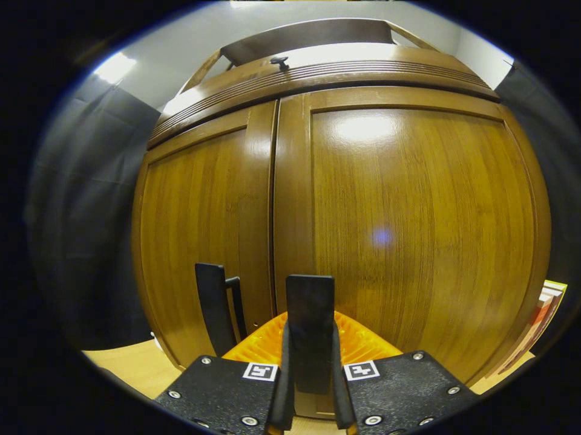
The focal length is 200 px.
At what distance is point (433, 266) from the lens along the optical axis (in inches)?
4.56

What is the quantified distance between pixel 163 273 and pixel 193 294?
0.07 m

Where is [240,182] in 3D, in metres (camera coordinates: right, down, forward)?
(-0.051, -0.040, 0.189)

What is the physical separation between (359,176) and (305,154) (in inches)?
2.07

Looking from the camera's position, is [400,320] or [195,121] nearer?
[400,320]

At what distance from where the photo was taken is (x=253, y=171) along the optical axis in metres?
0.18

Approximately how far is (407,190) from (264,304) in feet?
0.56

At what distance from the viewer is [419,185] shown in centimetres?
12.6

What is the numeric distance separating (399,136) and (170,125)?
1.136 ft

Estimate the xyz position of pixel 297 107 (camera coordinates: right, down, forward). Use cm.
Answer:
(0.4, -13.1, 17.2)

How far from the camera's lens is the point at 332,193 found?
6.06 inches

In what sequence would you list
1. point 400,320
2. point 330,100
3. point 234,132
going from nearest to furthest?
point 400,320, point 330,100, point 234,132

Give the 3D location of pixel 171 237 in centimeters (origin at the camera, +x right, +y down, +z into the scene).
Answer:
(-16.1, 2.9, 22.5)

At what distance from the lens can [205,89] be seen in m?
0.24

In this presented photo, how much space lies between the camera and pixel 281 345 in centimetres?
9.0

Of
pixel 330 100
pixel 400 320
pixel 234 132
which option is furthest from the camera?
pixel 234 132

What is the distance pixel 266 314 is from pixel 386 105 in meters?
0.26

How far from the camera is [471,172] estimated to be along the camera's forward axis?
0.10 metres

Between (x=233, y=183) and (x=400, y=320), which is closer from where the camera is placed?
(x=400, y=320)

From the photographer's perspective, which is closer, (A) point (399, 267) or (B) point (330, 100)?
(A) point (399, 267)

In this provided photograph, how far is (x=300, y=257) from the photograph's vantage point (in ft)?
0.52

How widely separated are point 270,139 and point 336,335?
7.75 inches

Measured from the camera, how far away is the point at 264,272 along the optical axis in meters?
0.17
